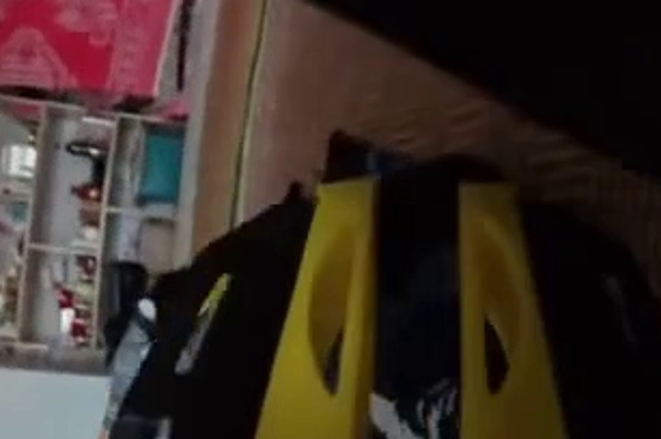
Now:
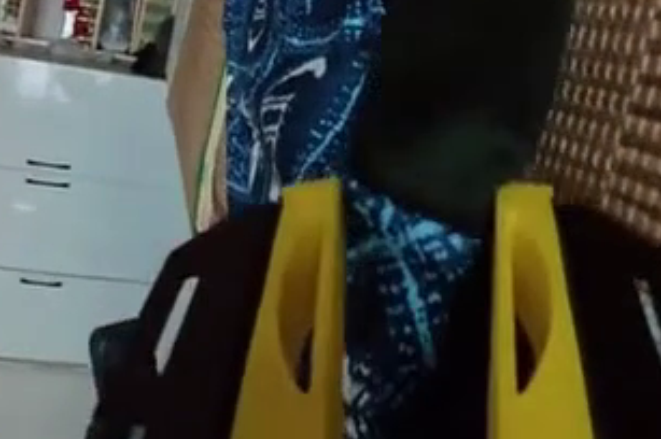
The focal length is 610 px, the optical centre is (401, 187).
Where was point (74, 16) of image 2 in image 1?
[70, 315]
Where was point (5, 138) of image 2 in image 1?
out of view
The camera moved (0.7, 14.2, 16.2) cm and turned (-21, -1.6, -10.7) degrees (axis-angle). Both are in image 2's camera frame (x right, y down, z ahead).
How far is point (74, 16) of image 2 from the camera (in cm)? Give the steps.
In image 1: (70, 315)
Lens distortion: too large to triangulate
Depth by eye ≈ 301.0 cm
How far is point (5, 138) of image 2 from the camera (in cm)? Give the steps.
In image 1: out of view, so can't triangulate
Depth by eye ≈ 248.2 cm
